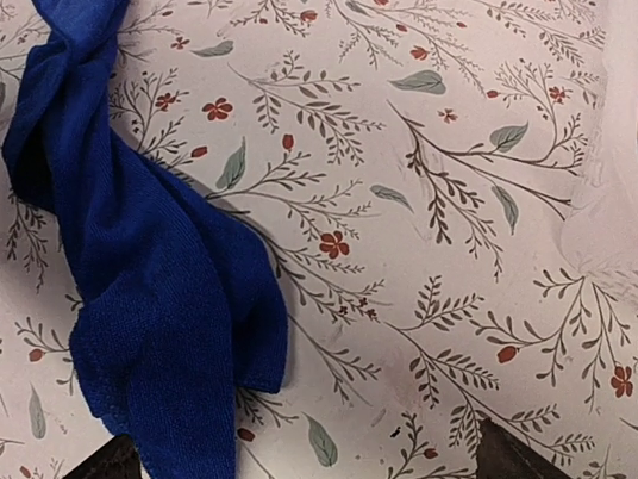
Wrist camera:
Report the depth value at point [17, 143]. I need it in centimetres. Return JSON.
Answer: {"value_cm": 18.8}
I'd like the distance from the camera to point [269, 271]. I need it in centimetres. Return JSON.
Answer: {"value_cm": 18.0}
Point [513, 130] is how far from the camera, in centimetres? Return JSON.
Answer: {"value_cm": 21.7}
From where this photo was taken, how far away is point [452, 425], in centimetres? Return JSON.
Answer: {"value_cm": 17.0}
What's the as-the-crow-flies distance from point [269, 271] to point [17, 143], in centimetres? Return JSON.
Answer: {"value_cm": 17.0}
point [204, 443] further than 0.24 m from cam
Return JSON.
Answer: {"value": false}
